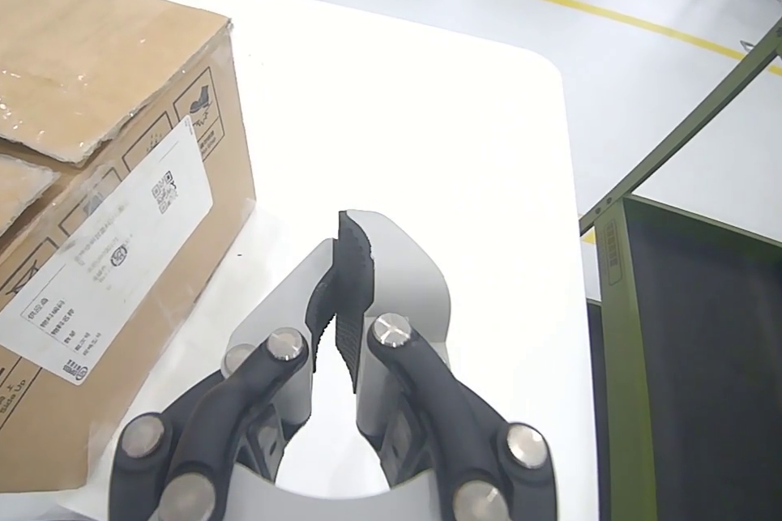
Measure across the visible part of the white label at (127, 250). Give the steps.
Physical size ≈ 12.8 cm
Endpoints: (29, 359), (203, 168)
Apparent size = √((203 - 29)² + (359 - 168)²) = 258 px
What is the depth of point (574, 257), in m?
0.338
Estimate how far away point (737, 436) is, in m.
0.447
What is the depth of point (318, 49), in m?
0.463
